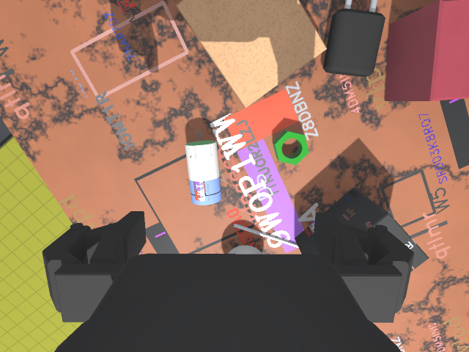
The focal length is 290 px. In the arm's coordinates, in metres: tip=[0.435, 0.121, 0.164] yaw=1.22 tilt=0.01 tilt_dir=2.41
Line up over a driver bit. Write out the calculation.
Driver bit: pixel (265, 235)
Going straight down, the gripper lands at: (229, 172)
Offset right in the picture ≈ 0.034 m
Offset up in the picture ≈ -0.060 m
Picture right, in the arm's axes = (cos(yaw), sin(yaw)) = (cos(1.22), sin(1.22)) = (0.344, 0.939)
Picture up, in the arm's axes = (-sin(yaw), cos(yaw)) = (-0.939, 0.344)
Move = offset right · picture right + offset up · picture up = 0.034 · (0.344, 0.939) + (-0.060) · (-0.939, 0.344) = (0.068, 0.011) m
Goal = tip + move = (0.435, 0.121) + (0.068, 0.011) = (0.503, 0.132) m
Distance to move = √(0.068² + 0.011²) = 0.069 m
Lined up already (within 0.02 m)? 0.069 ≥ 0.02, so no
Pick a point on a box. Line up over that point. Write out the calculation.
Box: pixel (253, 40)
Going straight down, the gripper lands at: (229, 172)
Offset right in the picture ≈ 0.015 m
Offset up in the picture ≈ 0.104 m
Picture right, in the arm's axes = (cos(yaw), sin(yaw)) = (cos(1.22), sin(1.22)) = (0.344, 0.939)
Picture up, in the arm's axes = (-sin(yaw), cos(yaw)) = (-0.939, 0.344)
Move = offset right · picture right + offset up · picture up = 0.015 · (0.344, 0.939) + 0.104 · (-0.939, 0.344) = (-0.092, 0.050) m
Goal = tip + move = (0.435, 0.121) + (-0.092, 0.050) = (0.343, 0.171) m
Distance to move = √((-0.092)² + 0.050²) = 0.105 m
Lined up already (within 0.02 m)? 0.105 ≥ 0.02, so no
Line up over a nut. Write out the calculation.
Nut: pixel (300, 151)
Going straight down, the gripper lands at: (229, 172)
Offset right in the picture ≈ 0.058 m
Offset up in the picture ≈ 0.021 m
Picture right, in the arm's axes = (cos(yaw), sin(yaw)) = (cos(1.22), sin(1.22)) = (0.344, 0.939)
Picture up, in the arm's axes = (-sin(yaw), cos(yaw)) = (-0.939, 0.344)
Move = offset right · picture right + offset up · picture up = 0.058 · (0.344, 0.939) + 0.021 · (-0.939, 0.344) = (0.000, 0.062) m
Goal = tip + move = (0.435, 0.121) + (0.000, 0.062) = (0.435, 0.183) m
Distance to move = √(0.000² + 0.062²) = 0.062 m
Lined up already (within 0.02 m)? 0.062 ≥ 0.02, so no
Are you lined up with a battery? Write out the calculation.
Battery: pixel (204, 172)
Going straight down, the gripper lands at: (229, 172)
Offset right in the picture ≈ -0.021 m
Offset up in the picture ≈ 0.006 m
Picture right, in the arm's axes = (cos(yaw), sin(yaw)) = (cos(1.22), sin(1.22)) = (0.344, 0.939)
Picture up, in the arm's axes = (-sin(yaw), cos(yaw)) = (-0.939, 0.344)
Move = offset right · picture right + offset up · picture up = -0.021 · (0.344, 0.939) + 0.006 · (-0.939, 0.344) = (-0.013, -0.018) m
Goal = tip + move = (0.435, 0.121) + (-0.013, -0.018) = (0.422, 0.103) m
Distance to move = √((-0.013)² + (-0.018)²) = 0.022 m
Lined up (within 0.02 m)? 0.022 ≥ 0.02, so no
